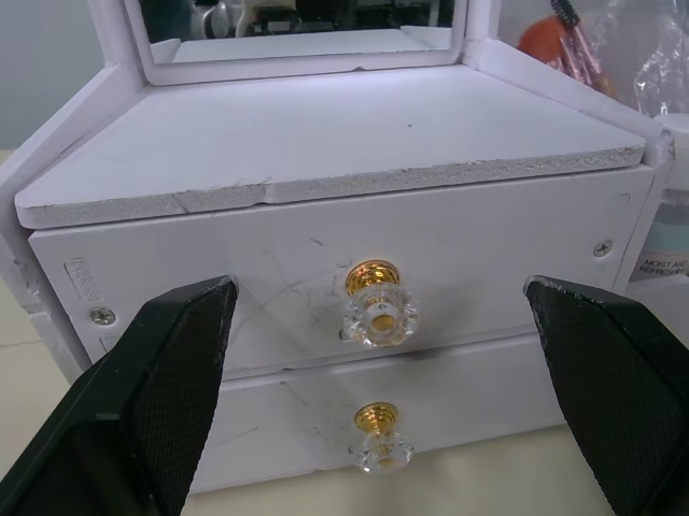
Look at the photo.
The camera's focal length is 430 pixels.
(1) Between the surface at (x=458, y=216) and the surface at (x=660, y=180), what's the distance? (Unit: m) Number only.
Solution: 0.055
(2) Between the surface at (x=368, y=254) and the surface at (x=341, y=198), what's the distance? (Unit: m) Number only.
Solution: 0.017
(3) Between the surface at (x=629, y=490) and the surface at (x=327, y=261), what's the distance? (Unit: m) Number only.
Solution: 0.073
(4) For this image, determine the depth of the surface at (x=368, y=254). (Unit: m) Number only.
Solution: 0.107
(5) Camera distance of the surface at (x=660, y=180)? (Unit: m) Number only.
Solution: 0.109
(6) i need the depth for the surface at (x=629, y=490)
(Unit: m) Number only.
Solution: 0.065
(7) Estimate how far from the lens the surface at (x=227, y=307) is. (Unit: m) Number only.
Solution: 0.093
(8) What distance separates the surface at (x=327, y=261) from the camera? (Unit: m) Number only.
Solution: 0.106
